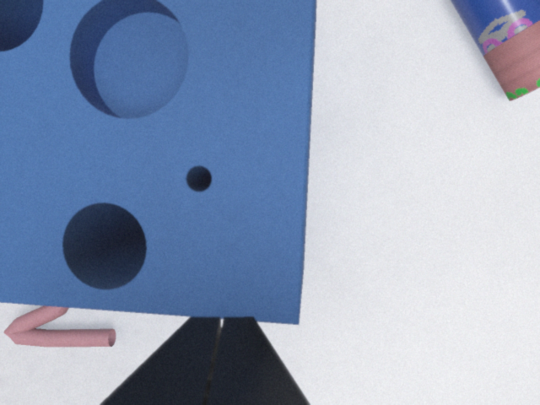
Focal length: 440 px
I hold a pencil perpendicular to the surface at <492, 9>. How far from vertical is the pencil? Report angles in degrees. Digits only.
38

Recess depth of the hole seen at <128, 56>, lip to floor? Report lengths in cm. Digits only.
1

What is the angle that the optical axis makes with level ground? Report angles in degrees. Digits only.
84

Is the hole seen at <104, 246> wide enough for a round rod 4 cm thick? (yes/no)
No

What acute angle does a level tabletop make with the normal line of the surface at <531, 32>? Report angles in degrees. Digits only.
81

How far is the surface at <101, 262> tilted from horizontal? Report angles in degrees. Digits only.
90

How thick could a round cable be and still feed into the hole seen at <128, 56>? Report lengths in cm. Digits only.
3

